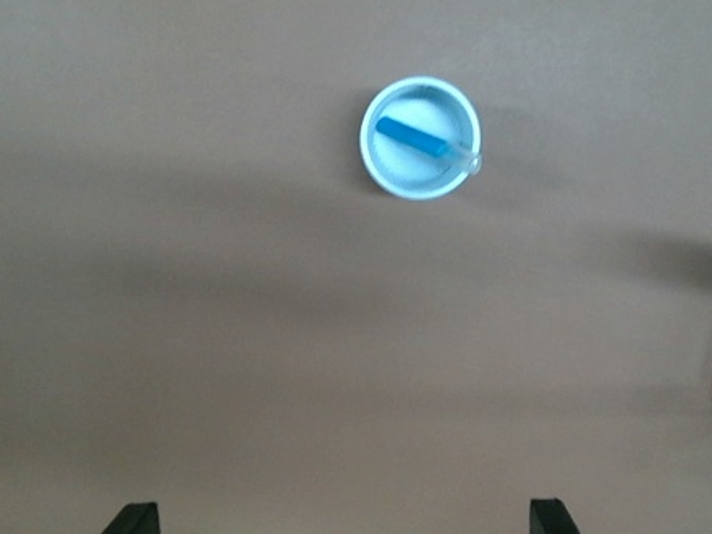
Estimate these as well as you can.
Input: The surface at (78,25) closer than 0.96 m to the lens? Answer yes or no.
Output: yes
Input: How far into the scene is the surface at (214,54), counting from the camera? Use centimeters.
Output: It's roughly 56 cm from the lens.
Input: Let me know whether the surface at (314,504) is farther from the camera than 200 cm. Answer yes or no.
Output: no
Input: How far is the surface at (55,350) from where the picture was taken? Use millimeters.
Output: 645 mm, roughly.
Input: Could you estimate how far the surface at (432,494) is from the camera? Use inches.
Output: 26 in or so.
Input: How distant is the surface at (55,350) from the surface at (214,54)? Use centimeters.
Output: Somewhere around 34 cm.
